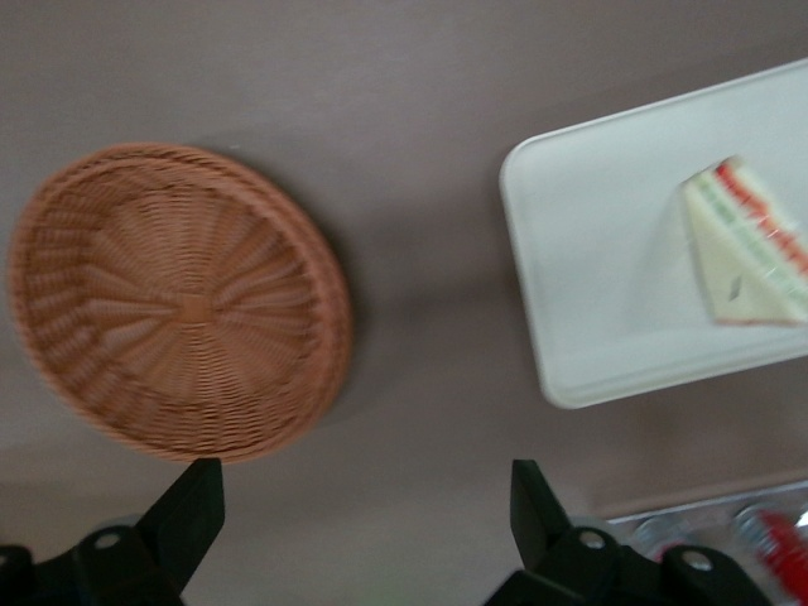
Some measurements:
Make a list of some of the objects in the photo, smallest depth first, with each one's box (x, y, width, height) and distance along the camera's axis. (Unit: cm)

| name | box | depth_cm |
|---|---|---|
| brown wicker basket | [10, 144, 341, 318] | 45.6 |
| white tray | [501, 61, 307, 347] | 46.4 |
| red bottle | [735, 505, 73, 101] | 50.3 |

